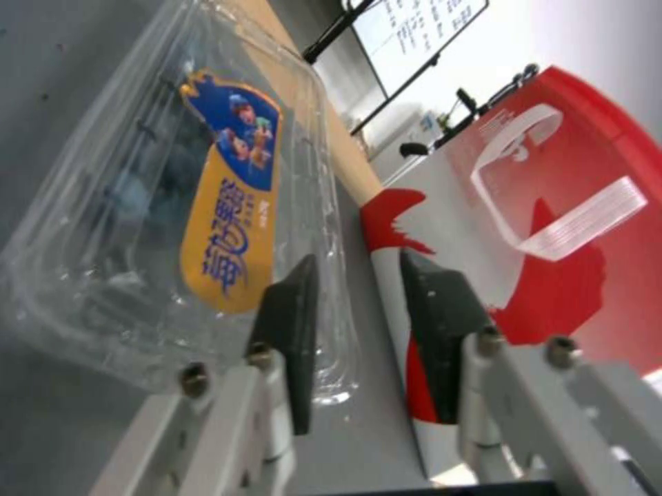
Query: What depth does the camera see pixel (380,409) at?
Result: 29.7 cm
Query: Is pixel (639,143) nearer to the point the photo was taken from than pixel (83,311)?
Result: No
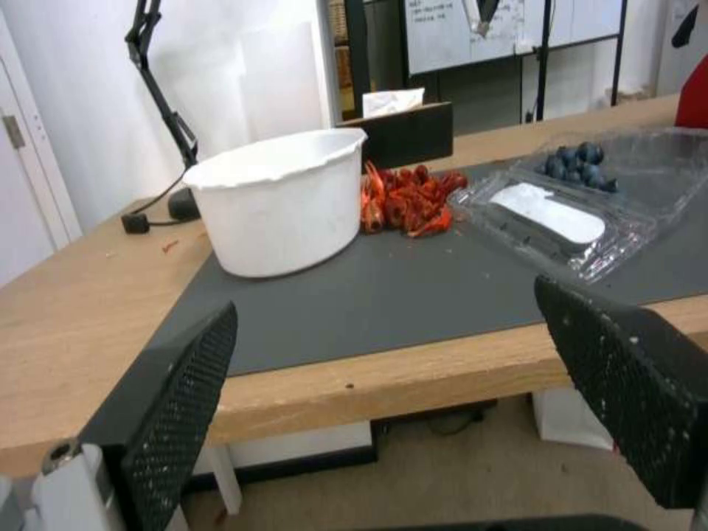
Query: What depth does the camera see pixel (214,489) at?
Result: 119.9 cm
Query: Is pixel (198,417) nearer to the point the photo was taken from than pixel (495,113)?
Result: Yes
